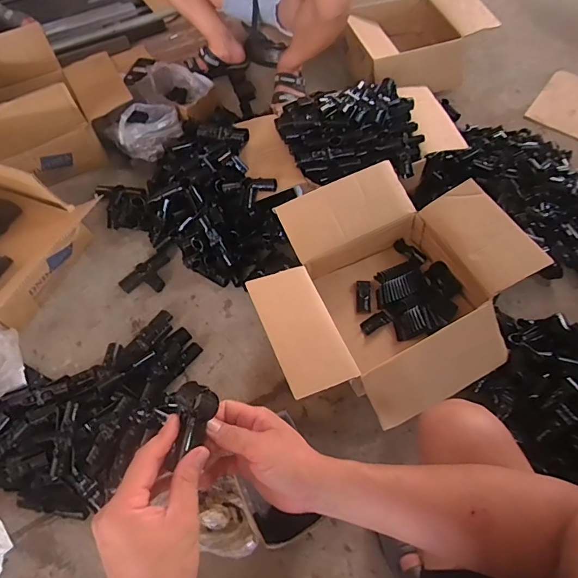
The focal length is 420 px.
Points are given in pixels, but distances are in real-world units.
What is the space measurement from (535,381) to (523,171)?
0.576m

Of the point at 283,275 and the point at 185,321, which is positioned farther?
the point at 185,321

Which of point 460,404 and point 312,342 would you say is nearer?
point 460,404

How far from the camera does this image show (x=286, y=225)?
91.2 cm

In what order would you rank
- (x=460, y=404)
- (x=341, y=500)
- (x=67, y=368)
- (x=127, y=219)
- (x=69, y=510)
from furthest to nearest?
(x=127, y=219) → (x=67, y=368) → (x=69, y=510) → (x=460, y=404) → (x=341, y=500)

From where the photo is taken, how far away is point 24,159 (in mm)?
1088

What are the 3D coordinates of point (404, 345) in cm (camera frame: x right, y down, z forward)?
(24.7, 12.1, 90.0)

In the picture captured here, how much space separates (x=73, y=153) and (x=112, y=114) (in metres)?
0.170

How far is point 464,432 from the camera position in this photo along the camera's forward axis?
0.484 m

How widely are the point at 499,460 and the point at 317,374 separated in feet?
1.162

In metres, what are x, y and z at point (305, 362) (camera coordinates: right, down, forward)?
(0.031, 0.136, 0.781)

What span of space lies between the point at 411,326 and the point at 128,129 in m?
0.896

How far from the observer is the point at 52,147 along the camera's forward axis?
110.8 centimetres

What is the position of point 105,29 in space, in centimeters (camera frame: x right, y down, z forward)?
(-67.1, -94.7, 154.0)

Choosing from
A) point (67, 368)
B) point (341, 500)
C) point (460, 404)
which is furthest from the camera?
point (67, 368)

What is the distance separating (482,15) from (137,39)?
4.016 ft

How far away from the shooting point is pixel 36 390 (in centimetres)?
87.6

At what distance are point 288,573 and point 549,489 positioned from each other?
552 millimetres

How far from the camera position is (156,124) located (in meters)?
1.165

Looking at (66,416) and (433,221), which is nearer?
(66,416)

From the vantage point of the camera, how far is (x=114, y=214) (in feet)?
3.598

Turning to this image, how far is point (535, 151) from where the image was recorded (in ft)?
3.892

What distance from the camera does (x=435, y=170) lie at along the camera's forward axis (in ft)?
3.899
